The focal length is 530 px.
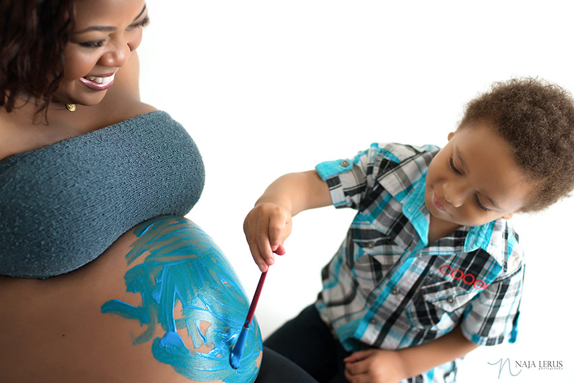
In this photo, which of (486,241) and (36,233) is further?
(486,241)

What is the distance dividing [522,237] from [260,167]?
0.85 m

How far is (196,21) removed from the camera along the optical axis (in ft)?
5.27

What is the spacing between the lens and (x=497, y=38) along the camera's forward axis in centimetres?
158

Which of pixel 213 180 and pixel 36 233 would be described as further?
pixel 213 180

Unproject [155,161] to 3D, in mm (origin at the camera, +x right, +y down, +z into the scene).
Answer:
(-205, -46, 822)

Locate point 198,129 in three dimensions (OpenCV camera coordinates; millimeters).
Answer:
(-276, -194, 1656)

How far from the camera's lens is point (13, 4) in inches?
23.7

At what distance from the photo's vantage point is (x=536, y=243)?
5.34 ft

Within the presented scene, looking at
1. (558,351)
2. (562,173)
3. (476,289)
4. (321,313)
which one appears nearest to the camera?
(562,173)

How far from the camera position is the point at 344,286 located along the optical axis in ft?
4.04

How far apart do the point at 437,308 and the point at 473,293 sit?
8 centimetres

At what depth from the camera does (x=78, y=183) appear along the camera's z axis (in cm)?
73

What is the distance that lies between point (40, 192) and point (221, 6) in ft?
3.54

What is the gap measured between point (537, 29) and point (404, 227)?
863 millimetres

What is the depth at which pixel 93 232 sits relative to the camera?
0.74 metres

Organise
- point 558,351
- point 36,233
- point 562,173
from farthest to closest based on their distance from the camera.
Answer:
point 558,351 → point 562,173 → point 36,233

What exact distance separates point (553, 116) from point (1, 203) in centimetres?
85

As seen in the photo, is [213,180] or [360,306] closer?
[360,306]

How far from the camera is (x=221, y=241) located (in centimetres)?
167

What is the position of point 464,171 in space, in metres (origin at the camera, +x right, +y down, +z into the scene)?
(0.31, -0.03, 0.91)

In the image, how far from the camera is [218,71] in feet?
5.41

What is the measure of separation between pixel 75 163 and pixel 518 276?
2.80 feet
